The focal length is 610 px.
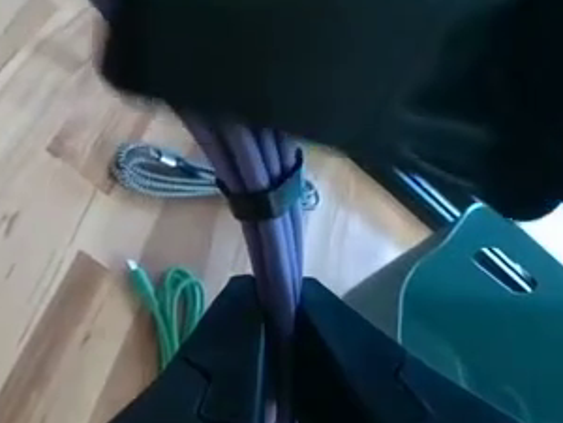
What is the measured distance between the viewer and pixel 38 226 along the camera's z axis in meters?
0.304

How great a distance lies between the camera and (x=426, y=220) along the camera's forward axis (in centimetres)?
55.9

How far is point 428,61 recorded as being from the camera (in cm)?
7.5

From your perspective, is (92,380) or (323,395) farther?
(92,380)

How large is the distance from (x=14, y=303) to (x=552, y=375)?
0.383m

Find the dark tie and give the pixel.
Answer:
(259, 200)

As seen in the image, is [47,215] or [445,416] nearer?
[445,416]

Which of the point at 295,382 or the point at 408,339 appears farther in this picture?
the point at 408,339

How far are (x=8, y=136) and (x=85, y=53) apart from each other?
0.087 meters

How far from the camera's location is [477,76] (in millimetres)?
85

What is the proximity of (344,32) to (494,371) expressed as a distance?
0.483 meters

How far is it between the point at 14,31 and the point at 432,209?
1.226 ft

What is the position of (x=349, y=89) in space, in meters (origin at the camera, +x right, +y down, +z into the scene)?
(0.008, -0.014, 0.070)

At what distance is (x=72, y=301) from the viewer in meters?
0.301

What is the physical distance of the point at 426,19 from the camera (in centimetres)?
7.0

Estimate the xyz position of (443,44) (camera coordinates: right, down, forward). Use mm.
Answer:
(19, -20, 75)

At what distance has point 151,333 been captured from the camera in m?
0.326

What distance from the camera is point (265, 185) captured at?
8.3 centimetres
